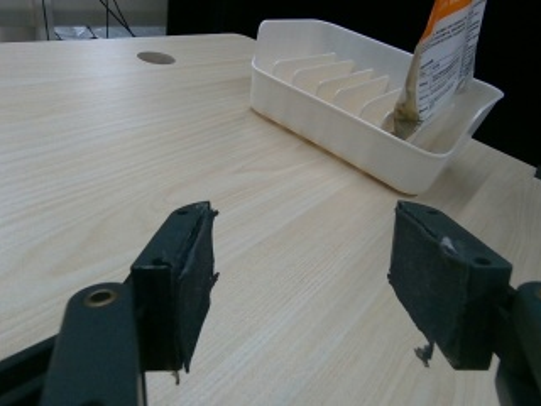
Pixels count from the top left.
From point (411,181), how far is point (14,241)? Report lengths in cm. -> 30.3 cm
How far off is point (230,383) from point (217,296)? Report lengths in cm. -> It's about 5.0 cm.
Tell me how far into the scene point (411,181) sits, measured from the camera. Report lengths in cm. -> About 33.2 cm.
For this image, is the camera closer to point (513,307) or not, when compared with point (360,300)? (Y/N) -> Y
